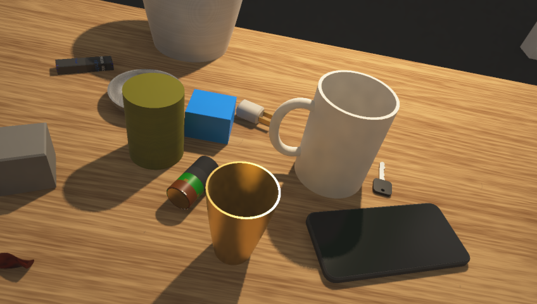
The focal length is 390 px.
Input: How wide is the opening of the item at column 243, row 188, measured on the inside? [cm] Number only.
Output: 5
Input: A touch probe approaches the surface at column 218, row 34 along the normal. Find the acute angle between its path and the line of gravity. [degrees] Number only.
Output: 80
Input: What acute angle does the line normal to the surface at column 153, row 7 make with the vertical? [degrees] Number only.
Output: 81
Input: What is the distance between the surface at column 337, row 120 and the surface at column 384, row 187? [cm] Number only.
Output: 12
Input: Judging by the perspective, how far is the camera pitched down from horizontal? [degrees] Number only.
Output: 43
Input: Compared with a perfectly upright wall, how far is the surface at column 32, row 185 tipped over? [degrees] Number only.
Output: 0
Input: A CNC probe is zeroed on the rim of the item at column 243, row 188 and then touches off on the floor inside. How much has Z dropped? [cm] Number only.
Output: 8
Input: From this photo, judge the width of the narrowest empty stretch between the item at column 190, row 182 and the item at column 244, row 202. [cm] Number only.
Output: 3
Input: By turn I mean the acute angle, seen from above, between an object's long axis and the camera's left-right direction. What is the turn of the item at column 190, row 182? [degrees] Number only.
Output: 63
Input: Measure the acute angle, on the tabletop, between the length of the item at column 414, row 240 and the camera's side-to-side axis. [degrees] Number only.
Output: 12
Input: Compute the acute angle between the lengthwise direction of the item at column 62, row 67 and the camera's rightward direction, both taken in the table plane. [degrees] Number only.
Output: 24
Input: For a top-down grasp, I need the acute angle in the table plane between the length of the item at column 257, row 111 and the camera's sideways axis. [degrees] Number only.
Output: 25
